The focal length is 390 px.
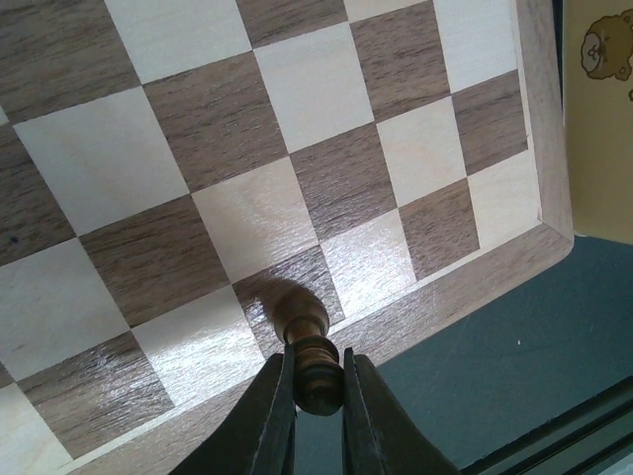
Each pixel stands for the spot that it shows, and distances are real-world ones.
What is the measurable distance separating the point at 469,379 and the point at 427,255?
9.6 centimetres

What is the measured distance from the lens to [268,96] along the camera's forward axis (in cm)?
11.0

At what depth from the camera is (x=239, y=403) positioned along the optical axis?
66mm

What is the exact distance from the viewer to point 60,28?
0.089 m

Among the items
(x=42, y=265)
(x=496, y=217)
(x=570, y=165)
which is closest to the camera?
(x=42, y=265)

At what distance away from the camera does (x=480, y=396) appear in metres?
0.207

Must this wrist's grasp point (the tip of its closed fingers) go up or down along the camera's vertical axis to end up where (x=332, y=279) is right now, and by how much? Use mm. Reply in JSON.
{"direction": "up", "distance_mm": 20}

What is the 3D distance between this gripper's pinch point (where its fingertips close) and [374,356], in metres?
0.054

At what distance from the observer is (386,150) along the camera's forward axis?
0.127 metres

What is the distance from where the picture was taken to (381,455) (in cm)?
5.3

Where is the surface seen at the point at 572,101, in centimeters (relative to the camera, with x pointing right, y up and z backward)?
(11.9, 6.5, -17.8)

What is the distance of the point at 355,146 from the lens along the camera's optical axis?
12.3 centimetres

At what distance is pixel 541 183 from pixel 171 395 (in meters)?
0.158

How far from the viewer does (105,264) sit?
104mm

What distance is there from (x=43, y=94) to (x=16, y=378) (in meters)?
0.074

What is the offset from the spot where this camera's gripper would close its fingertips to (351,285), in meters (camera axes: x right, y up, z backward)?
(0.011, 0.018, -0.038)

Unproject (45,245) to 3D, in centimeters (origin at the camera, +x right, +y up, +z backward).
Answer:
(-6.9, -0.1, -9.8)

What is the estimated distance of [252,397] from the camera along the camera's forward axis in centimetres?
6.8

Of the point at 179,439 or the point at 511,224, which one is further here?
the point at 511,224

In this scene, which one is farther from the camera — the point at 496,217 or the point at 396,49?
the point at 496,217

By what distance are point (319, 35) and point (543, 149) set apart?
101 mm

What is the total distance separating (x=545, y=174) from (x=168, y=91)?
0.469 feet

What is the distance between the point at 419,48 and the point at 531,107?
5.4 centimetres

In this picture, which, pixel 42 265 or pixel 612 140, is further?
pixel 612 140

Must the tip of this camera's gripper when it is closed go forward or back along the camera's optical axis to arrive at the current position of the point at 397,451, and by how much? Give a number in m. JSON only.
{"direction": "back", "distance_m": 0.043}

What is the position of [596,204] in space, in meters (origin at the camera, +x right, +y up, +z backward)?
(0.132, 0.017, -0.181)

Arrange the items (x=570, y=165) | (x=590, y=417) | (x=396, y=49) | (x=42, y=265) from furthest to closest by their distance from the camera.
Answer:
(x=590, y=417)
(x=570, y=165)
(x=396, y=49)
(x=42, y=265)
